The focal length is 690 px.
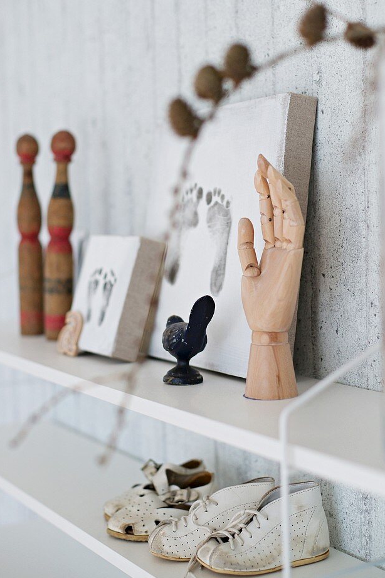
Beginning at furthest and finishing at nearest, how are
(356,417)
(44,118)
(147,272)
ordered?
1. (44,118)
2. (147,272)
3. (356,417)

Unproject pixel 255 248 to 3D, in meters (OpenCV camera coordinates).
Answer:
(0.10, -0.06, 1.05)

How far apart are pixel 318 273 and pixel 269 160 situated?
0.62 feet

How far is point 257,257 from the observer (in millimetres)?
1004

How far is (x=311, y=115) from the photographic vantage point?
104 cm

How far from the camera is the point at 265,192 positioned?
90 centimetres

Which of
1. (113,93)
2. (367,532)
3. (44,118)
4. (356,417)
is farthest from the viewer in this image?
(44,118)

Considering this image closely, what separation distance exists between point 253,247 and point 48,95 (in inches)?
44.3

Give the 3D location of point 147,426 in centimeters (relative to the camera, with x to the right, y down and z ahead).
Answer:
(-10, 30, 153)

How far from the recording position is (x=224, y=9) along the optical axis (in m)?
1.23

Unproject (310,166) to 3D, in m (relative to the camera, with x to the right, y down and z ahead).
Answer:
(0.18, -0.19, 1.05)

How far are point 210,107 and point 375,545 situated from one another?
78cm

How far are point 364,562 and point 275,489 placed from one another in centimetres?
17

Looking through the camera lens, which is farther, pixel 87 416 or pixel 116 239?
pixel 87 416

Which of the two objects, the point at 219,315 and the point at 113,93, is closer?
the point at 219,315

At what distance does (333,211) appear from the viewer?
3.39 feet

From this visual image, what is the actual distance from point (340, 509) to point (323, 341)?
26cm

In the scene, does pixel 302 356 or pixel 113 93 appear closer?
pixel 302 356

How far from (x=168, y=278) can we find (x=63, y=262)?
341 mm

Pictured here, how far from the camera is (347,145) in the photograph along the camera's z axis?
1.00 metres

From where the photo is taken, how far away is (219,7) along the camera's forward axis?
124cm

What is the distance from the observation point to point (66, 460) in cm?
159

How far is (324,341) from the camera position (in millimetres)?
1066
